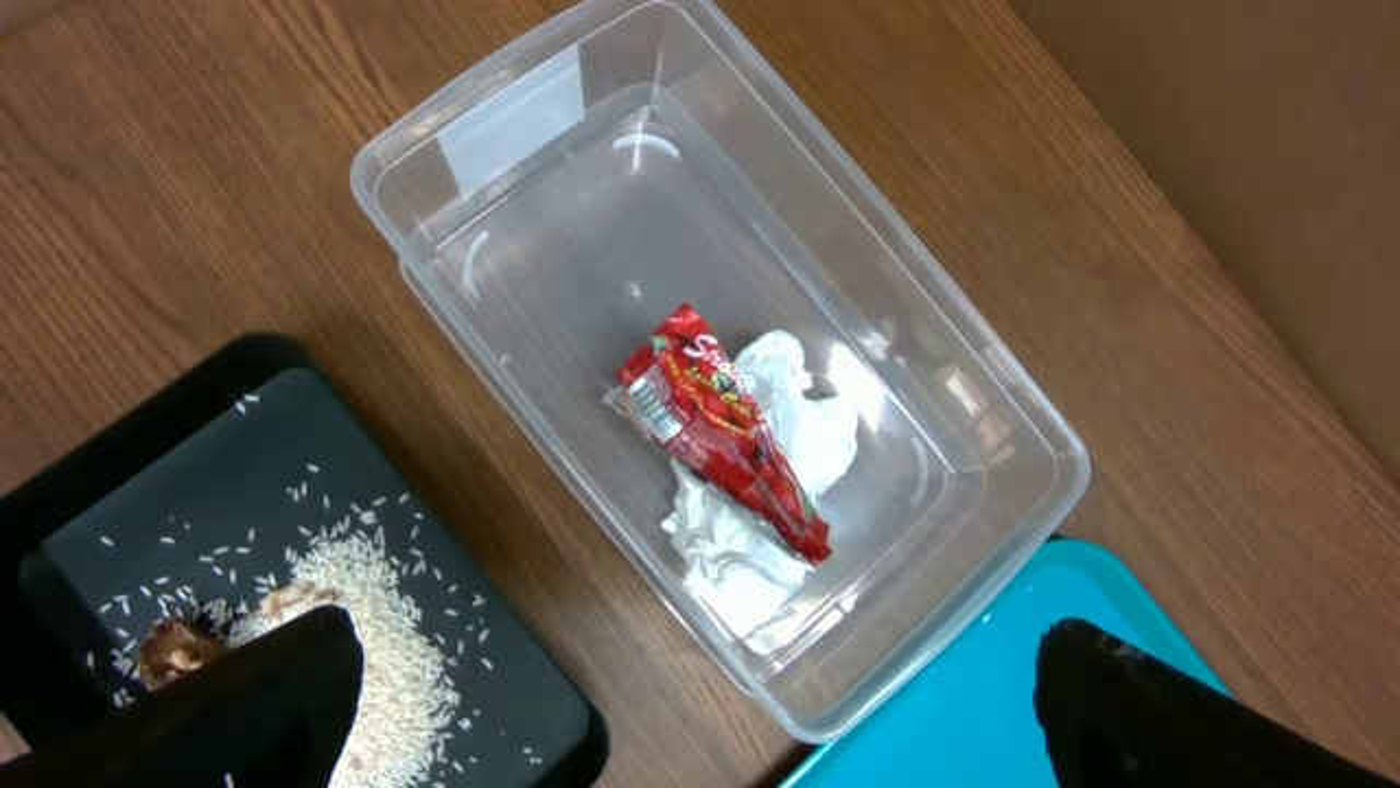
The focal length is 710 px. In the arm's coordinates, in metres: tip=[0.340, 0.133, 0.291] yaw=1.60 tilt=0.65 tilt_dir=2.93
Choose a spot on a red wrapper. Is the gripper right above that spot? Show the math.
Red wrapper: pixel (733, 427)
Going straight down, the gripper lands at: (604, 552)
Gap right in the image ≈ 0.056 m
Gap up in the image ≈ 0.060 m
Image right, in the arm's axes = (cos(yaw), sin(yaw)) = (cos(1.60), sin(1.60)) = (-0.029, 1.000)
Image up, in the arm's axes = (-sin(yaw), cos(yaw)) = (-1.000, -0.029)
Move = gap right × image right + gap up × image up = 0.056 × (-0.029, 1.000) + 0.060 × (-1.000, -0.029) = (-0.062, 0.054) m
Goal = tip + move = (0.340, 0.133) + (-0.062, 0.054) = (0.278, 0.187) m
Distance to move = √((-0.062)² + 0.054²) = 0.082 m
Lined up (within 0.02 m)? 0.082 ≥ 0.02, so no
